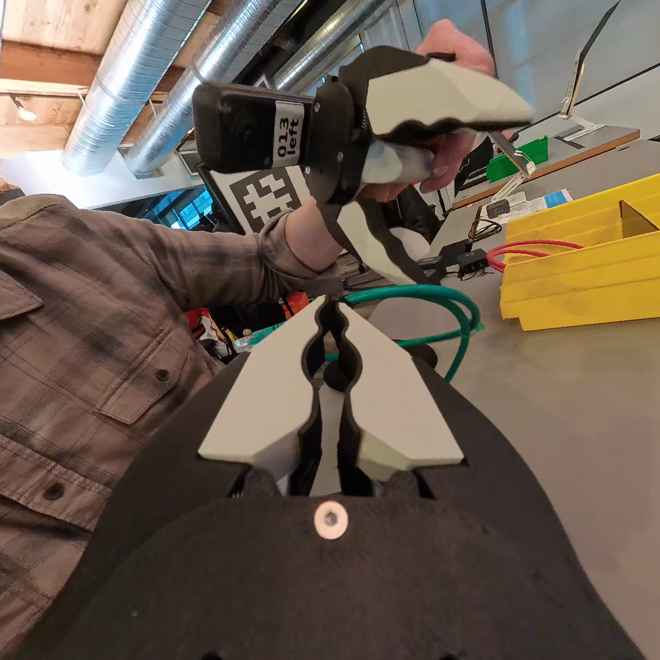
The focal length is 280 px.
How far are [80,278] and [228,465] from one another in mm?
336

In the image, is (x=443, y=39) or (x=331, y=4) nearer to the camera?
(x=443, y=39)

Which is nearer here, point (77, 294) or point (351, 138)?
point (351, 138)

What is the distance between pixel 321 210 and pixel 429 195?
3939 mm

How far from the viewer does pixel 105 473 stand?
0.835 feet

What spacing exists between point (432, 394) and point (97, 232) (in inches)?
15.55

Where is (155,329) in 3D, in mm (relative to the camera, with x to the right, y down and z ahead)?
(-203, -1, 322)

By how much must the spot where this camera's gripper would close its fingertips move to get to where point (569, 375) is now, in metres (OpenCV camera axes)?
(0.248, 0.062, 0.135)

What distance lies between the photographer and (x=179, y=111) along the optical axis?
11.361 ft

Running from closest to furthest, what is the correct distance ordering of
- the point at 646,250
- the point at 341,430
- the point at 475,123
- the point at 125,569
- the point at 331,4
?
the point at 125,569 < the point at 341,430 < the point at 475,123 < the point at 646,250 < the point at 331,4

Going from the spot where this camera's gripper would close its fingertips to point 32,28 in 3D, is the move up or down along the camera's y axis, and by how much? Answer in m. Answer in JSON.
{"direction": "up", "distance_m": 2.710}

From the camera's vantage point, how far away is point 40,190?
3.396m

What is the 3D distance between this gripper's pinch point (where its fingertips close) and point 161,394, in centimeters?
24.8

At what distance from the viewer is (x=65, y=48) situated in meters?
2.810

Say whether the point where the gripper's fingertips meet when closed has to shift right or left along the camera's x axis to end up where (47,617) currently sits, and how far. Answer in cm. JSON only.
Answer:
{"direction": "left", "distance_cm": 4.3}

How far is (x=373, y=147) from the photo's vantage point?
0.187 m

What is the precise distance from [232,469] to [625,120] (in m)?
5.450

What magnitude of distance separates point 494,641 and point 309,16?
5.685 m

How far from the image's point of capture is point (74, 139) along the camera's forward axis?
3302mm

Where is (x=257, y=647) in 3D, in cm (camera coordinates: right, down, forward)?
(-1.0, 4.2, 3.7)

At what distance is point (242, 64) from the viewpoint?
309.4cm

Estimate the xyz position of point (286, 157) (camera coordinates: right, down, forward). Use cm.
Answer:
(-3.2, -12.9, 20.7)

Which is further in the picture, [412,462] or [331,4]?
[331,4]

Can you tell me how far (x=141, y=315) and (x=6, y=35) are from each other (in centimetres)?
428.5

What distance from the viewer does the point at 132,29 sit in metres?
2.344

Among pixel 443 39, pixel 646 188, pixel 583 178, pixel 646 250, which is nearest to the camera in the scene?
pixel 443 39

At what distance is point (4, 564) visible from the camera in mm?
197
